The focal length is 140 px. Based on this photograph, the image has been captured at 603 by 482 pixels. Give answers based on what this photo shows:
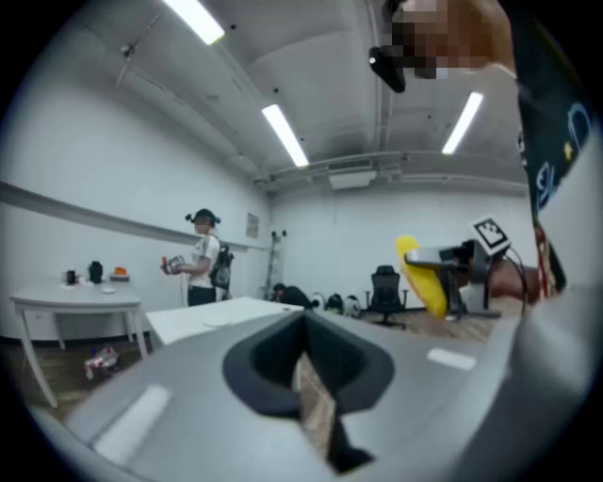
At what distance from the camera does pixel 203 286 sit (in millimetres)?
1125

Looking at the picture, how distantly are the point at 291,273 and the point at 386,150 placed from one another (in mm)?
3669

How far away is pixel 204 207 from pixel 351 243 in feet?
10.014

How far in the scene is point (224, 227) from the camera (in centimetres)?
252.7

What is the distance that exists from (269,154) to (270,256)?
2.490 meters

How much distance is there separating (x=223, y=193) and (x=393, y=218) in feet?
12.000

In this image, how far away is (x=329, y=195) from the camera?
3.506 meters

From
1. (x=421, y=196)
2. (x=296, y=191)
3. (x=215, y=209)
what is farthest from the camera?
(x=296, y=191)

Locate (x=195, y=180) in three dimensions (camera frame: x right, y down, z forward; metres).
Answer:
(-1.757, -0.991, 1.891)

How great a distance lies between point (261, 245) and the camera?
143.30 inches

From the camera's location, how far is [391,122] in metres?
1.853

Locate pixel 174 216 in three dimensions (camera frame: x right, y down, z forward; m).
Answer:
(-1.850, -0.357, 1.622)

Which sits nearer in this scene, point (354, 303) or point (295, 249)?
point (354, 303)

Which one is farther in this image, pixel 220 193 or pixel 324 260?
pixel 324 260

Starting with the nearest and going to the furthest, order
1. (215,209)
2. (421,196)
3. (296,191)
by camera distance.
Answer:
(215,209) < (421,196) < (296,191)

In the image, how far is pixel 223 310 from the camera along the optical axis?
0.855 metres

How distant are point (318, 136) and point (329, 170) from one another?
2.300 feet

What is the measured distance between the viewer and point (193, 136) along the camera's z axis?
170.9 centimetres

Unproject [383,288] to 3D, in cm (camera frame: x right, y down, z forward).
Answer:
(144.3, 85.8, 227.2)

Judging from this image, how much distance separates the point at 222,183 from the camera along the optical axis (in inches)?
95.95

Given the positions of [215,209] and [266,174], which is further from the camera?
[266,174]

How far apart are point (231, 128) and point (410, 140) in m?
3.462

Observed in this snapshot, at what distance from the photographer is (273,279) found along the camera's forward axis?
11.936ft
